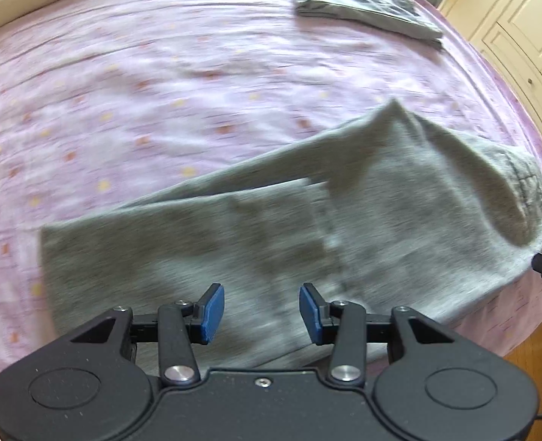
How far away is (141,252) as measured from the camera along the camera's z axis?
0.188 meters

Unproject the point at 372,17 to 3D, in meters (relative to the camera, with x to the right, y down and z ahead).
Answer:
(0.181, -0.358, 0.382)

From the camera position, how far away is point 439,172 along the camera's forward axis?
0.261 metres

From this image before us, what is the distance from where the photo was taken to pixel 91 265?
0.174 m

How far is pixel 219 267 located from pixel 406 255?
6.35 inches

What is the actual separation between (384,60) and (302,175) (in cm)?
28.0

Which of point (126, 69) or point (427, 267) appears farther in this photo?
point (126, 69)

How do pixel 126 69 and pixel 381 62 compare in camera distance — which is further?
pixel 381 62

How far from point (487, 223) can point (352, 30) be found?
0.355 meters

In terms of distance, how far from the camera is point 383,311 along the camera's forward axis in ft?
0.695

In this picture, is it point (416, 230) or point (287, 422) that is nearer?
point (287, 422)

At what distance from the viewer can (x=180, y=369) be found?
0.200 feet

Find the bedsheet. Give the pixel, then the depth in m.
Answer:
(109, 90), 0.260 m

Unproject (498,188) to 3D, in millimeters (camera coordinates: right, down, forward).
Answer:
(272, -39, 256)

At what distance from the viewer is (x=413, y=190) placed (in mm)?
252

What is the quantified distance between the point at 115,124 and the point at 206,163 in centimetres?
11.0

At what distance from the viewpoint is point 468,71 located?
0.433m

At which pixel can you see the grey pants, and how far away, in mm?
(337, 235), 229 mm

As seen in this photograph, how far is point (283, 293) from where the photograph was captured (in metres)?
0.204

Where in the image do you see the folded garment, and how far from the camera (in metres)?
(367, 7), 0.385 metres
